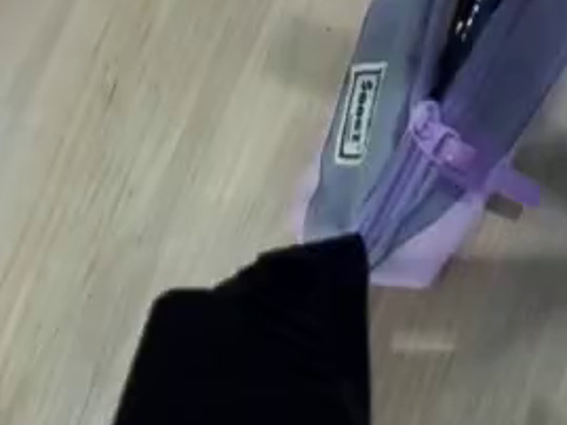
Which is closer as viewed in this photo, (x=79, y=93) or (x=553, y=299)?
(x=553, y=299)

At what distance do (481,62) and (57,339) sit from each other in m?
0.228

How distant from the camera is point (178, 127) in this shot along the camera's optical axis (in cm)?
36.3

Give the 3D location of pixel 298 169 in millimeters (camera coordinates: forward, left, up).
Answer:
(349, -7, 20)

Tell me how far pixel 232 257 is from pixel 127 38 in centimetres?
11.8

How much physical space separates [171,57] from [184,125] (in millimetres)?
34

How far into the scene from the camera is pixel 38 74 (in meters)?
0.382

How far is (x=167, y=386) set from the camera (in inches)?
5.30

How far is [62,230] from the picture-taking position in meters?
0.367

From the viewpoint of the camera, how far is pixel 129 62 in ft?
1.224

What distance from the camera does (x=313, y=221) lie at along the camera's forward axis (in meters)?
0.287

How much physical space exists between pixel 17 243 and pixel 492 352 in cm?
22.1

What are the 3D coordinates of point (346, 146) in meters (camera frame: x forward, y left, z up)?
(0.282, -0.024, 0.025)

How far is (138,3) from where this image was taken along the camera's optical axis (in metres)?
0.377

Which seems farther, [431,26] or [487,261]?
[487,261]

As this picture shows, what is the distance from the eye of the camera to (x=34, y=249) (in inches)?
14.51

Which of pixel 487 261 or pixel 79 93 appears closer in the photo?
pixel 487 261

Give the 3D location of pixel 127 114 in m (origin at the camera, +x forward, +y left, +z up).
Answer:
(0.369, 0.072, 0.046)

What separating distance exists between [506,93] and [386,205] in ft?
0.182

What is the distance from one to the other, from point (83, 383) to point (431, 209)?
0.181 metres

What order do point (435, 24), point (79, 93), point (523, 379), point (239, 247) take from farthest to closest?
point (79, 93), point (239, 247), point (523, 379), point (435, 24)

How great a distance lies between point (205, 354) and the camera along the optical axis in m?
0.142

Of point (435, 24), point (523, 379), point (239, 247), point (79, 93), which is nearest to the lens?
point (435, 24)
